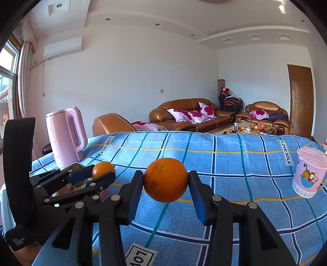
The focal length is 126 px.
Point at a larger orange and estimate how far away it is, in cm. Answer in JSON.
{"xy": [166, 180], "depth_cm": 10.6}
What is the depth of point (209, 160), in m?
0.306
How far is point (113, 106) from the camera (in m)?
2.194
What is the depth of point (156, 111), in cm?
254.3
